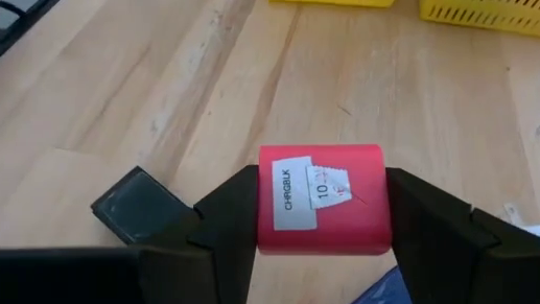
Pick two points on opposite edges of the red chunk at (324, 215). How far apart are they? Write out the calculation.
True size ≈ 3.1 cm
Endpoints: (324, 145), (324, 254)
Size in pixels = 254 − 145 = 109 px
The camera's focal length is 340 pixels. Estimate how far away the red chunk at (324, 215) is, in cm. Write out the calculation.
Distance from the camera = focal length × true size ÷ size in pixels = 340 × 3.1 ÷ 109 = 9.7 cm
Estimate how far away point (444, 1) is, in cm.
29.5
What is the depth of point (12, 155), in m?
0.22
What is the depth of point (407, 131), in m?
0.24
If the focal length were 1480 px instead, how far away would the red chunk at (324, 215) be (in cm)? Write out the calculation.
Distance from the camera = focal length × true size ÷ size in pixels = 1480 × 3.1 ÷ 109 = 42.1 cm
